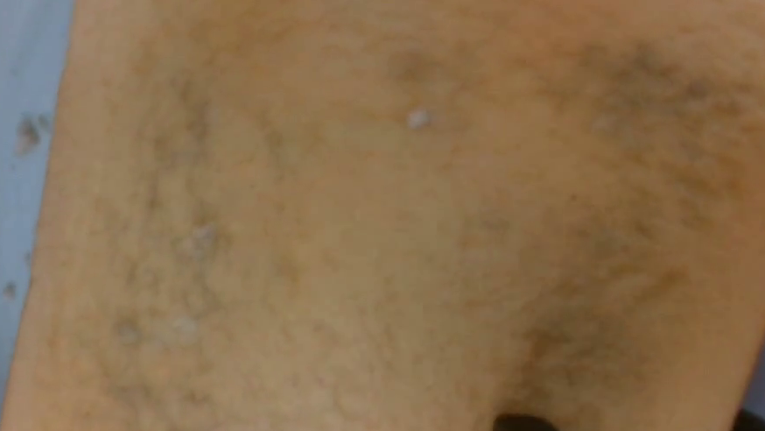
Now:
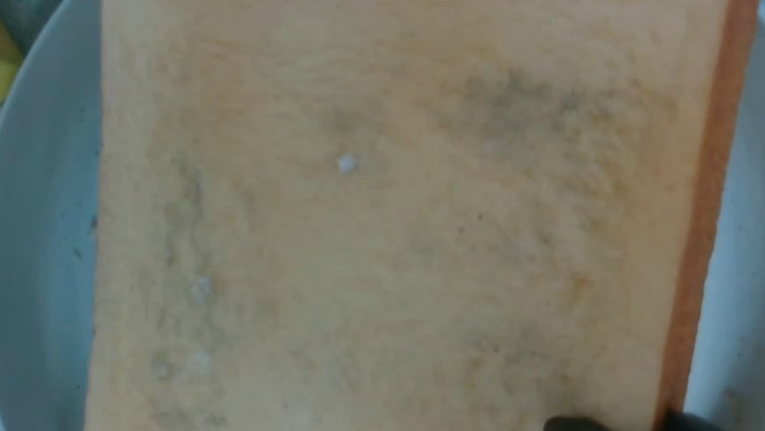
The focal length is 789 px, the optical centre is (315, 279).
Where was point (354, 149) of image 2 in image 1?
moved
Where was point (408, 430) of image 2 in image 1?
moved
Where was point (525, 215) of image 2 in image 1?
moved
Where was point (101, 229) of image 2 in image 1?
moved
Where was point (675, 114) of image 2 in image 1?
moved
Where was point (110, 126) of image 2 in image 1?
moved
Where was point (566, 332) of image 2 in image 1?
moved
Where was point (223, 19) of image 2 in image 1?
out of view
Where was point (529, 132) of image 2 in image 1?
moved
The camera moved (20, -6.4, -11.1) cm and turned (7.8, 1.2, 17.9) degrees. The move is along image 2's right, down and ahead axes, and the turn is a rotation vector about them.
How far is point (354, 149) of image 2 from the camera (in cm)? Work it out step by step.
Same point in image 1: it moved, so can't triangulate
Estimated depth ≈ 11.6 cm
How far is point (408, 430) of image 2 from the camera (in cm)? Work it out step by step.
Same point in image 1: it moved, so can't triangulate
Estimated depth ≈ 12.0 cm
